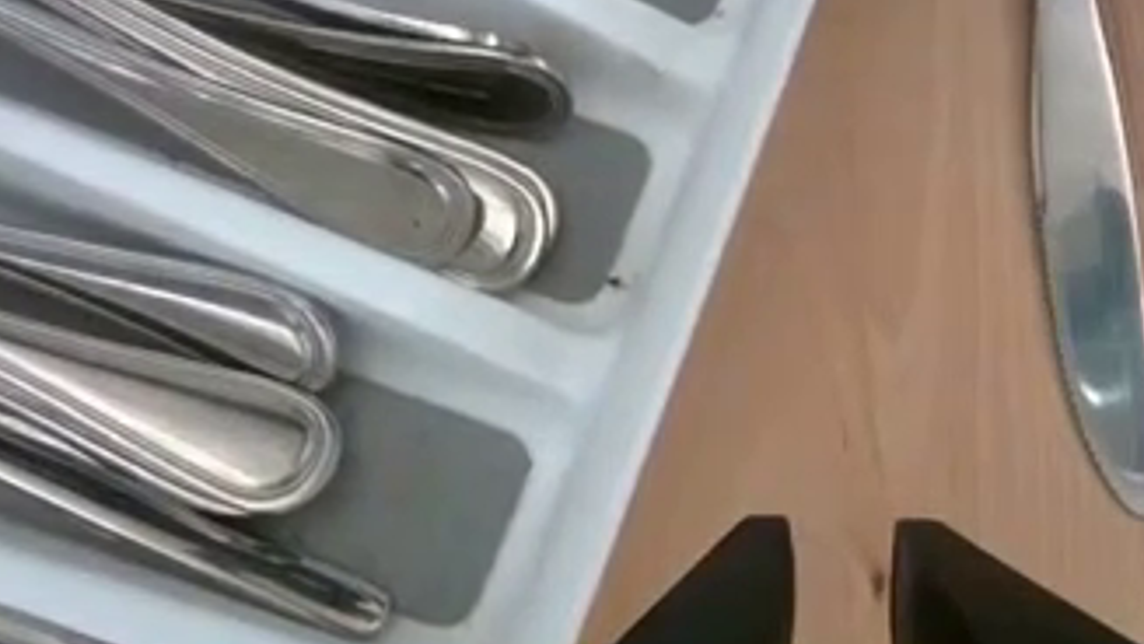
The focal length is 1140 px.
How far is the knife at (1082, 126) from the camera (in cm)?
22.0
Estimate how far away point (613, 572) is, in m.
0.196
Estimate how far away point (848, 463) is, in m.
0.204
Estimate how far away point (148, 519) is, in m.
0.179
